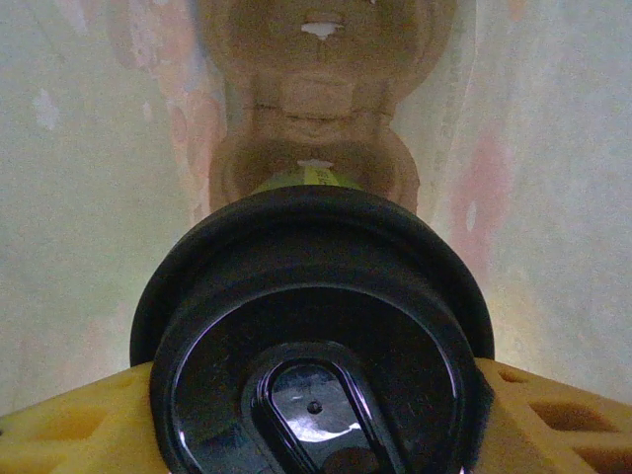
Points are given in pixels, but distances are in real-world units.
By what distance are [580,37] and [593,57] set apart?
1.4cm

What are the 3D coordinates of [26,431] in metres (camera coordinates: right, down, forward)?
(-0.047, 0.032, 0.064)

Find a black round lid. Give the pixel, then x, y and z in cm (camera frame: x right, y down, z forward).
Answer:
(315, 297), at (0.1, 1.2, 7.8)

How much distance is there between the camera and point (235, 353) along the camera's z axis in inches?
3.12

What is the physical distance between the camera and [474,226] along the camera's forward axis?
0.247m

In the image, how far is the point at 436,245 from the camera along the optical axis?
0.090 m

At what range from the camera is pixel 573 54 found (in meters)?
0.200

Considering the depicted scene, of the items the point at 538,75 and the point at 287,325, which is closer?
the point at 287,325

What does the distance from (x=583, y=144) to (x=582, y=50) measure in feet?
0.169

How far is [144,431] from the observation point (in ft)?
0.249

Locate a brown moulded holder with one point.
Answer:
(316, 89)

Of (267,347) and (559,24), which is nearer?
(267,347)

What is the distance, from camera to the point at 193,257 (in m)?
0.089

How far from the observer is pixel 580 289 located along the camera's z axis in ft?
0.882

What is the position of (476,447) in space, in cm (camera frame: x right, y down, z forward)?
(3.5, 4.5, 8.3)

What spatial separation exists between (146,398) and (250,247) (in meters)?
0.037

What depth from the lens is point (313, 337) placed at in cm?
8.0
